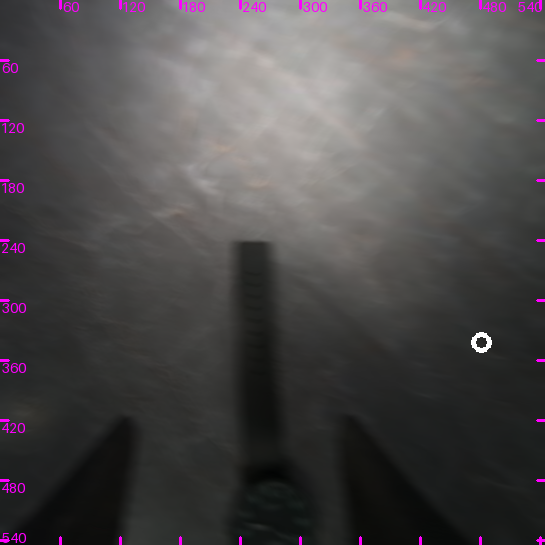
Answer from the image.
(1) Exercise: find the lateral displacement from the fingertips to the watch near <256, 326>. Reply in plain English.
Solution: The arm's lateral step to align the jaws with the watch near <256, 326> is 12mm to the right.
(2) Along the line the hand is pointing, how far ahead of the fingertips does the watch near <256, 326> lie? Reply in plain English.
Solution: The fingertips would come level with the watch near <256, 326> after a forward move of 76mm.
